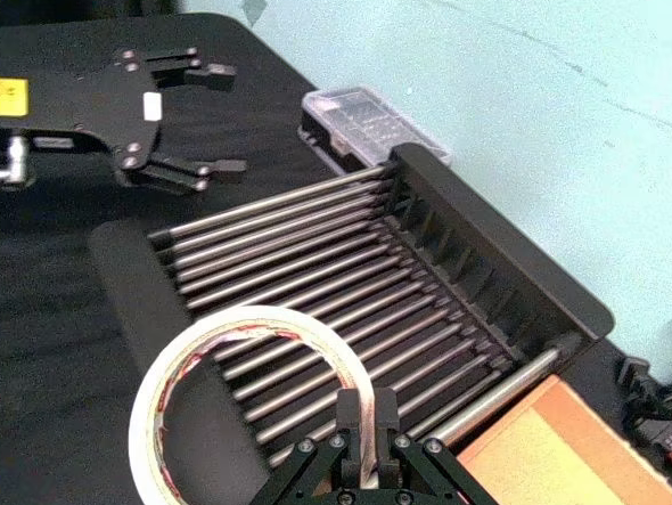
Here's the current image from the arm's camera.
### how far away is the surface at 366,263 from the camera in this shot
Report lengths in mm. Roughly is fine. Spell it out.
Four hundred one millimetres

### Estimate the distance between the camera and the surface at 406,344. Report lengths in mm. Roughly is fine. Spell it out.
Three hundred forty-nine millimetres

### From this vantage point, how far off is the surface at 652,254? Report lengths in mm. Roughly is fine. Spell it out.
Three hundred thirty millimetres

